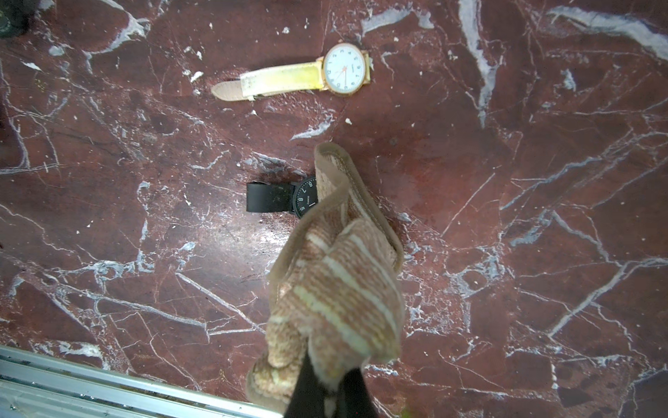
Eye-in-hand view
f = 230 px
What's the depth to point 427,140? 181 millimeters
For this image, determine the depth of point 459,347. 223 millimeters
Is point 193,283 in front of point 579,225, as seen from the camera? Write 1 for yes and 0 for no. 0
is point 262,60 further away than 300 millimeters from cam
Write 1 for yes and 0 for no. 0
Need depth of point 153,82 from the camera. 189 millimeters
